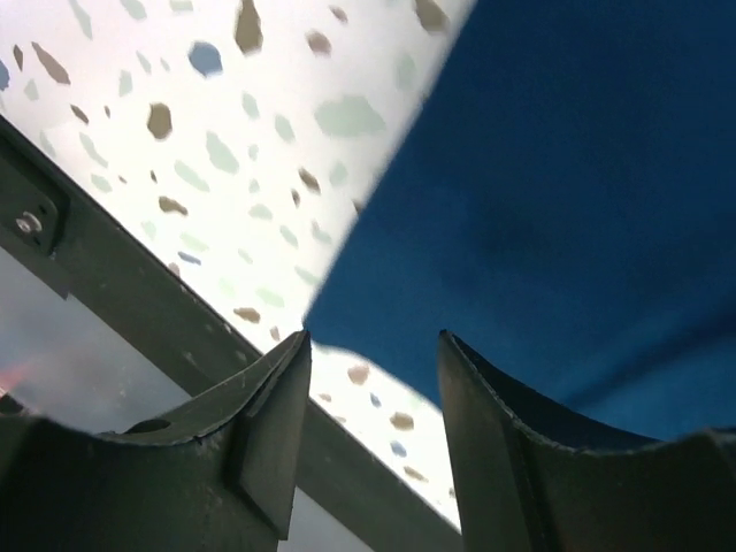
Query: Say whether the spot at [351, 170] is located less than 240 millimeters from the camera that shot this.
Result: yes
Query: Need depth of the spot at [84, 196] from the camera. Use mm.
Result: That's 262 millimeters.
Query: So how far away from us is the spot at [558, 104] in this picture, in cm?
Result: Its depth is about 13.1 centimeters.
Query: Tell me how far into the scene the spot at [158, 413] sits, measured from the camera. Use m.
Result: 0.418 meters from the camera.
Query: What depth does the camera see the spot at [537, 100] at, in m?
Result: Depth: 0.133 meters.
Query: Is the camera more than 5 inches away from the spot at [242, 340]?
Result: yes
